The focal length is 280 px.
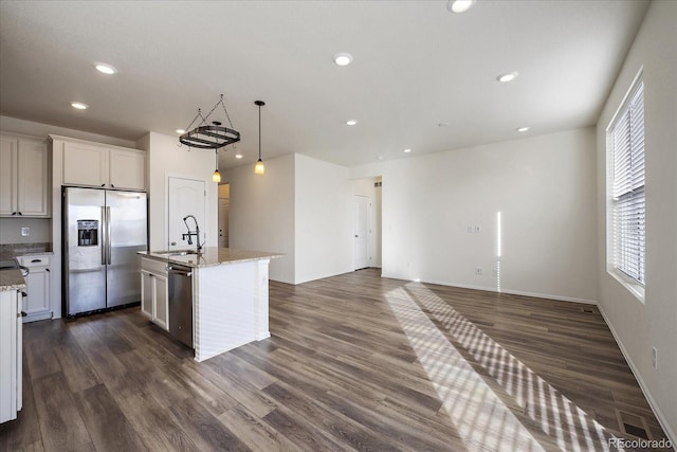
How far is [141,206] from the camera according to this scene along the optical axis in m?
4.47

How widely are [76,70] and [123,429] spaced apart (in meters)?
3.21

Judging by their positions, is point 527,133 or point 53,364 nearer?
point 53,364

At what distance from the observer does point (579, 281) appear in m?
4.55

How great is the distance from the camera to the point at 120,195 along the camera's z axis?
427cm

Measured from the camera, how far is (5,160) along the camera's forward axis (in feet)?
12.3

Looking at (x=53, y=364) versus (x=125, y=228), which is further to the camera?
(x=125, y=228)

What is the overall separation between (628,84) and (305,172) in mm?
4916

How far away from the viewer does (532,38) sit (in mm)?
2314

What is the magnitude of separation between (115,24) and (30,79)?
5.63 feet

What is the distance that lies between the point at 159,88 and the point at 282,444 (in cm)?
358

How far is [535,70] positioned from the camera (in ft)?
9.18

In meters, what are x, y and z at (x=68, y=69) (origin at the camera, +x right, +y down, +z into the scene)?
(-2.63, -1.52, 2.75)

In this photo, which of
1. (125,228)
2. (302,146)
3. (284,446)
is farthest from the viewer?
(302,146)

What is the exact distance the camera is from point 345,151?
587 centimetres

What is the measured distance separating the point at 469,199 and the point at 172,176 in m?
5.51

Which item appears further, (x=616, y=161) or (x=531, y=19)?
(x=616, y=161)

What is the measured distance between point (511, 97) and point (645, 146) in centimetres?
161

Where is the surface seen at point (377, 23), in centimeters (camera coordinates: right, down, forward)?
(29, -153, 214)

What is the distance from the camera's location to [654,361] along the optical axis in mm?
1975

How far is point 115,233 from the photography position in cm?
421

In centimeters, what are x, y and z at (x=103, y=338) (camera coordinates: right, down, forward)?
(-263, 125, 316)

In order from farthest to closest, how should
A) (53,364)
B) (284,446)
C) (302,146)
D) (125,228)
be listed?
(302,146) → (125,228) → (53,364) → (284,446)
